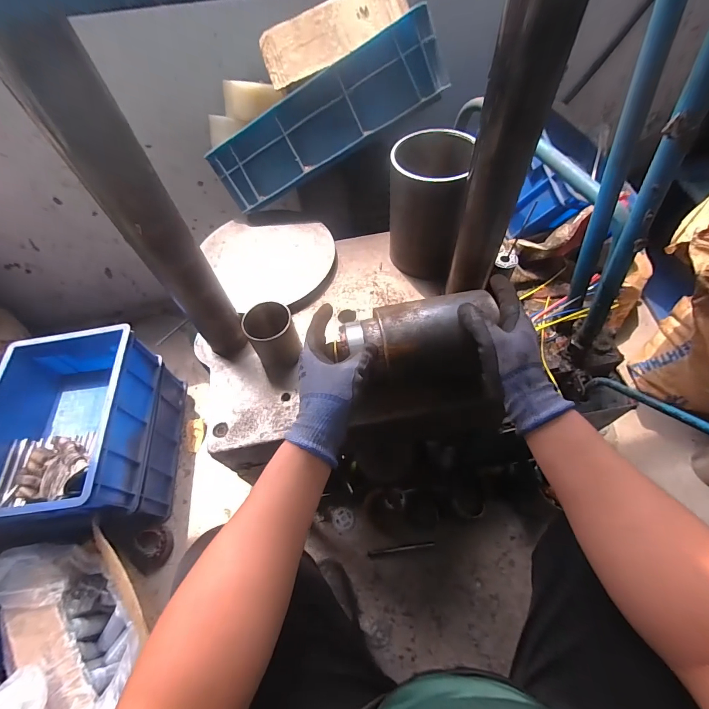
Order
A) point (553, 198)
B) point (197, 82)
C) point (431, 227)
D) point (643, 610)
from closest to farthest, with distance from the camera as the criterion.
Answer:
point (643, 610) → point (431, 227) → point (553, 198) → point (197, 82)

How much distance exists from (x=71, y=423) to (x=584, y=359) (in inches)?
45.45

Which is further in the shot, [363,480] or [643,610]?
[363,480]

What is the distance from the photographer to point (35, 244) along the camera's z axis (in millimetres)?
986

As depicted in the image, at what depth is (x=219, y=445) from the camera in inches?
19.29

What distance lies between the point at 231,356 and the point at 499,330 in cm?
40.3

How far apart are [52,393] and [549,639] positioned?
110.5 centimetres

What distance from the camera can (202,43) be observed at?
713mm

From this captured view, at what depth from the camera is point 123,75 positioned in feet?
2.345

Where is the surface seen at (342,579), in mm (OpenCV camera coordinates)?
(-26, 483, 749)

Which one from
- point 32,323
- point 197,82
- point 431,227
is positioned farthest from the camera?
point 32,323

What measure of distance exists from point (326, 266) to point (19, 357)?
0.784 metres

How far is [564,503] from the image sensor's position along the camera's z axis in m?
0.366

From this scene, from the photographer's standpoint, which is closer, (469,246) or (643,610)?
(643,610)

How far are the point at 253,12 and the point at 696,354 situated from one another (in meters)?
1.142

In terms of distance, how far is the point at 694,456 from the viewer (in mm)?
875

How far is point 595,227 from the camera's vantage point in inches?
19.57

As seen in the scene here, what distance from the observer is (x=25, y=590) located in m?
0.690

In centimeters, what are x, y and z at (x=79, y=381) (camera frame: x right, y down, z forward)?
(-72.6, 7.1, 92.0)

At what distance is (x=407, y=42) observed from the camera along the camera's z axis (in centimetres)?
53.6

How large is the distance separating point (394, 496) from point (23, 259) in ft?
4.047

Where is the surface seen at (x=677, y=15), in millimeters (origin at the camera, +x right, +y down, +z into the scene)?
(316, -331, 341)
